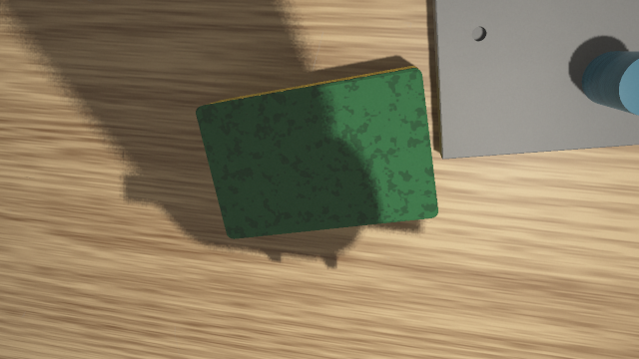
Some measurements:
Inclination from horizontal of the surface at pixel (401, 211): 0°
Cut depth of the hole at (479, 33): 0.4 centimetres
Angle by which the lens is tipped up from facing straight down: 19°
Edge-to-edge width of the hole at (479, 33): 0.6 centimetres
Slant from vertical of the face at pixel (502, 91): 90°
